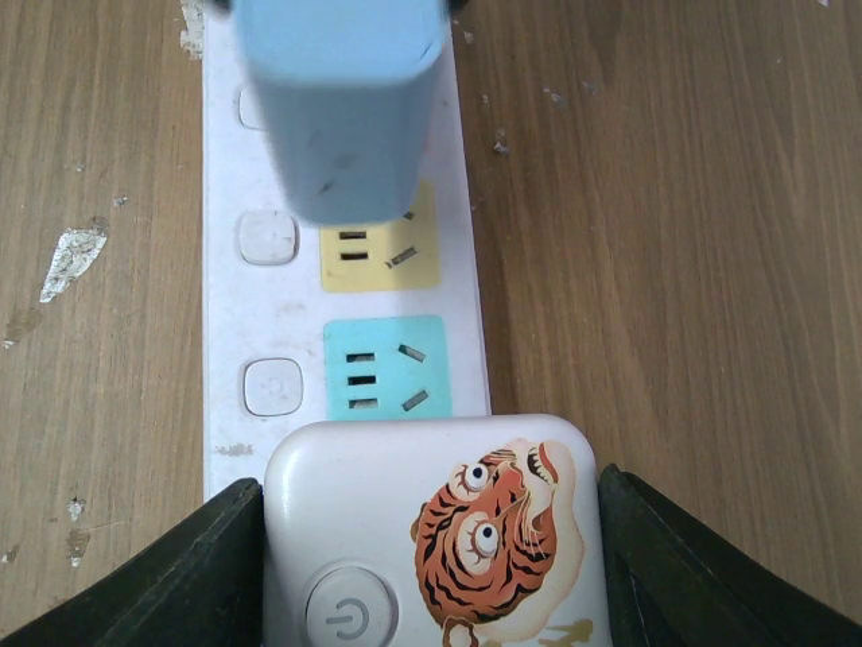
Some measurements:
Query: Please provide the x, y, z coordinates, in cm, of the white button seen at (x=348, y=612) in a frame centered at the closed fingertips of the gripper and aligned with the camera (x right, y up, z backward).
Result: (-1.3, -0.9, 1.8)
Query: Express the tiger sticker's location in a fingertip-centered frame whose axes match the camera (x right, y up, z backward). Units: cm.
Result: (1.0, -0.1, 1.2)
